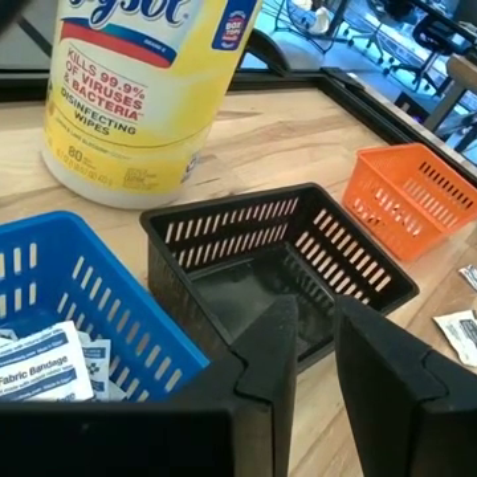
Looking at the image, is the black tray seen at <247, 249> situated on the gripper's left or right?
Confirmed: left.
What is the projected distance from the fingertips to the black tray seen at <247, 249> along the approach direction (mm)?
About 201 mm along the axis.
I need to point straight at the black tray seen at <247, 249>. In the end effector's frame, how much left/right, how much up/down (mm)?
It's 34 mm to the left and 58 mm down.
